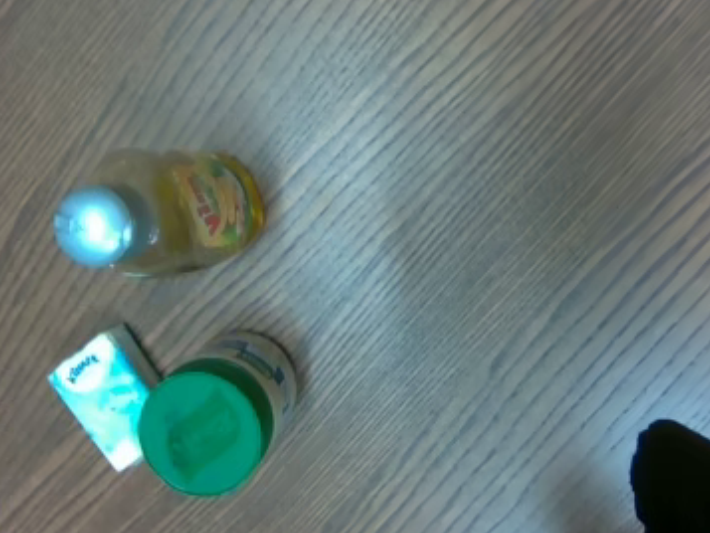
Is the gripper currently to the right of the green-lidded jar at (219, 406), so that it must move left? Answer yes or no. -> yes
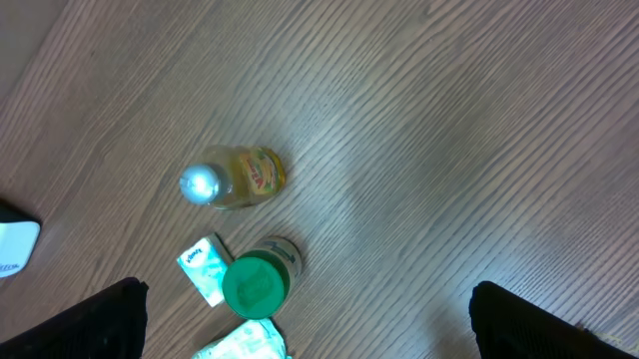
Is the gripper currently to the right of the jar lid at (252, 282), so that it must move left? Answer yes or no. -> yes
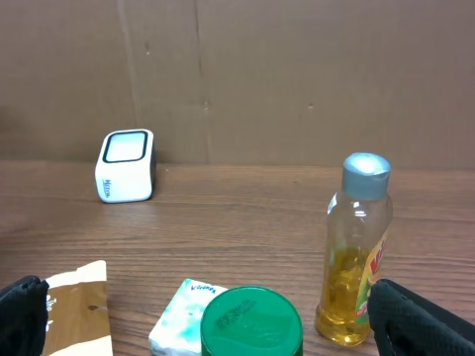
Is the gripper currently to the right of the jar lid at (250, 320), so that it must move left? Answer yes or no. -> no
